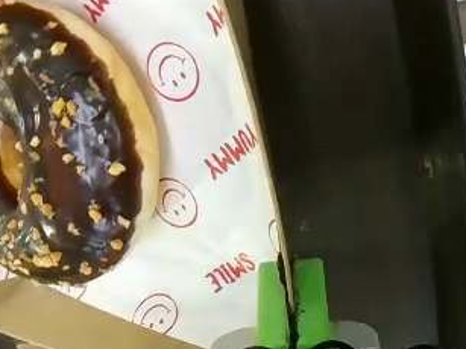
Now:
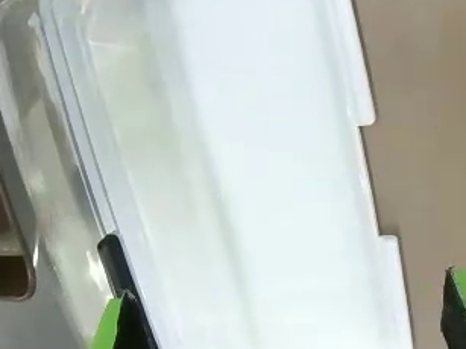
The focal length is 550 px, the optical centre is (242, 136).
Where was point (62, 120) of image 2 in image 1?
out of view
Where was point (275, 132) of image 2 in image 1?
out of view
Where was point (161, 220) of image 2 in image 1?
hidden
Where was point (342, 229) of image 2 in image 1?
out of view
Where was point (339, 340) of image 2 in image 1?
out of view
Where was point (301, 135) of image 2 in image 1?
out of view
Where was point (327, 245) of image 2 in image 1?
out of view
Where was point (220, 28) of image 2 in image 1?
hidden
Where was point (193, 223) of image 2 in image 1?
hidden
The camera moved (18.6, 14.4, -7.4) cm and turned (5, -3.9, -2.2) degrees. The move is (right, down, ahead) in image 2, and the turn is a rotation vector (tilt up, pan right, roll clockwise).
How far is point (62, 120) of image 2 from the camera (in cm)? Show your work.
Match in image 1: out of view, so can't triangulate
Estimated depth ~ 31.7 cm
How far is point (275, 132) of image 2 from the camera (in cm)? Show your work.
Match in image 1: out of view, so can't triangulate
Estimated depth ~ 46.9 cm
